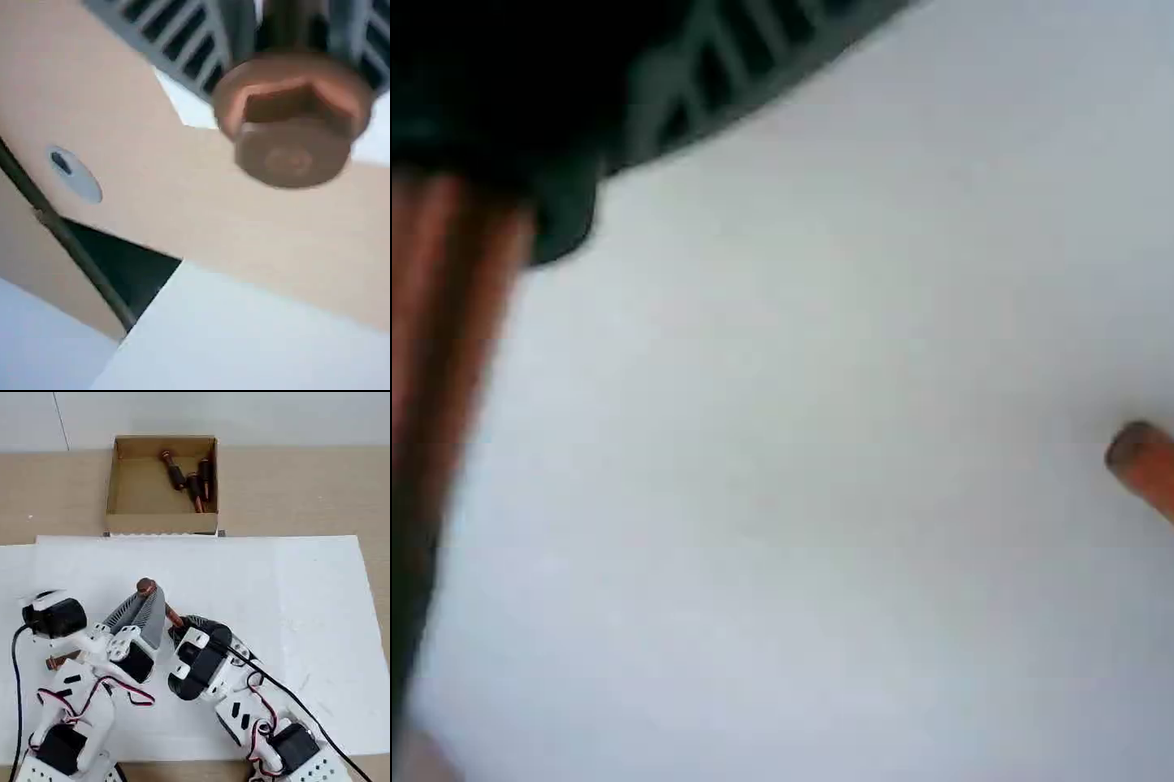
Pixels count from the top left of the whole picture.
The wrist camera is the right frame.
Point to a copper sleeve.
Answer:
(405, 407)

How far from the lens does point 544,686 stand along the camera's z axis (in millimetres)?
198

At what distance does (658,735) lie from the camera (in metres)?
0.20

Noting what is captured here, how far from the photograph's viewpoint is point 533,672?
0.20m

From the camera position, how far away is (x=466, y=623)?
0.19 meters

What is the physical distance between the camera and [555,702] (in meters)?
0.20
